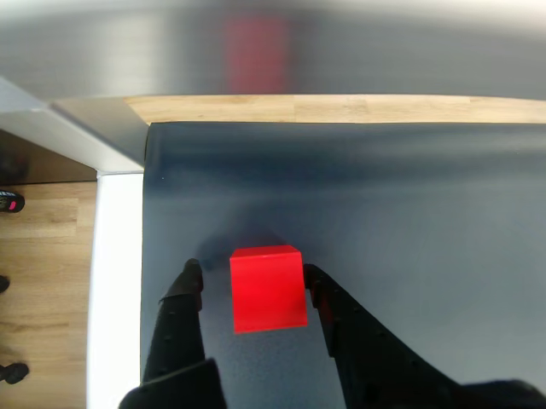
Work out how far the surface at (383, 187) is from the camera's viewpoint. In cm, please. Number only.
16.9
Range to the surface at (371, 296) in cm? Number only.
15.7
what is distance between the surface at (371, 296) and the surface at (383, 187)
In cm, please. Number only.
8.6
